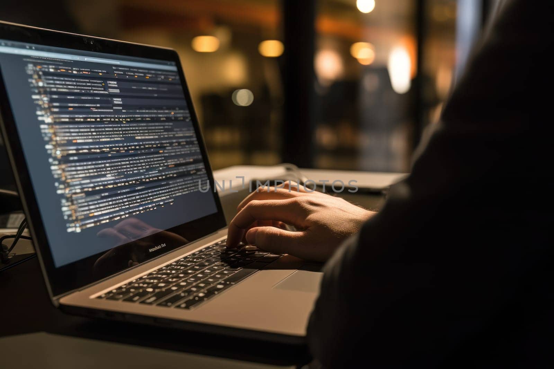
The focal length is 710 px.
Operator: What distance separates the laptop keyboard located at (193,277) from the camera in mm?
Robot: Roughly 761 millimetres.
